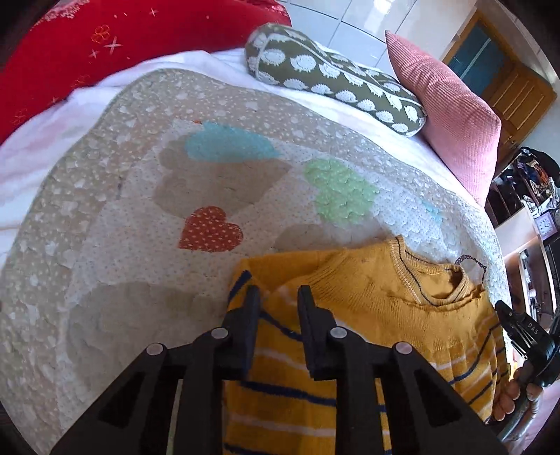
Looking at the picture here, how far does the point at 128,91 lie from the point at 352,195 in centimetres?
31.3

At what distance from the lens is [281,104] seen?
25.1 cm

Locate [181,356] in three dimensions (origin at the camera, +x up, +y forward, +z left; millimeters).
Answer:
(-44, 64, 35)

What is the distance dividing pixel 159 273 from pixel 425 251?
28.3cm

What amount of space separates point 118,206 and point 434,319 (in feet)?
1.00

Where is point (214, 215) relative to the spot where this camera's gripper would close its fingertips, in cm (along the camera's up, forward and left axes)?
(5.0, 3.2, 5.0)

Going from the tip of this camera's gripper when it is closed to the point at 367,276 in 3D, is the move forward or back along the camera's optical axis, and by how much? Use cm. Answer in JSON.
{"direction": "forward", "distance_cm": 2.9}

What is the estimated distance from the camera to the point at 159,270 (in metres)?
0.13

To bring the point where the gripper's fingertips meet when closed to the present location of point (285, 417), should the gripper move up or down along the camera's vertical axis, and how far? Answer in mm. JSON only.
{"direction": "down", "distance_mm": 71}

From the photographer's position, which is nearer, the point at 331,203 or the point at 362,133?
the point at 331,203

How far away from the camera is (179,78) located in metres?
0.21

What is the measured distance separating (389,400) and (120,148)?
10.42 inches

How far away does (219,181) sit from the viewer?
17.8 centimetres

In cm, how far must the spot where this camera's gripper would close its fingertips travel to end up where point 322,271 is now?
3.5

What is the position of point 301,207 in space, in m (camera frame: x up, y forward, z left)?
(0.025, 0.194, -0.020)

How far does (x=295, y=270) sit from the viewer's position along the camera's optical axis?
0.14 metres

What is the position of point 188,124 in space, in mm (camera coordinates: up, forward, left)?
(120, 197, 98)

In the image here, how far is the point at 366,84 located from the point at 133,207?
421mm

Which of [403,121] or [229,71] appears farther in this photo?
[403,121]

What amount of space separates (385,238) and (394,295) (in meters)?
0.07

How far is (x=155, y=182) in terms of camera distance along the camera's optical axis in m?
0.16

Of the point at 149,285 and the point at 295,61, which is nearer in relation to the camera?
the point at 149,285

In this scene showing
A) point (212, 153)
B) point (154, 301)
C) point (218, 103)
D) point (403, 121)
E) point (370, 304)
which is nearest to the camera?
point (154, 301)

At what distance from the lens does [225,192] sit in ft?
0.58

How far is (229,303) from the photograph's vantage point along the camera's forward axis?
0.438 ft

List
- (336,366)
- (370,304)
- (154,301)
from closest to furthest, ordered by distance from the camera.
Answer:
(336,366) < (154,301) < (370,304)

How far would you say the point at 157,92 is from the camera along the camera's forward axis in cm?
20.0
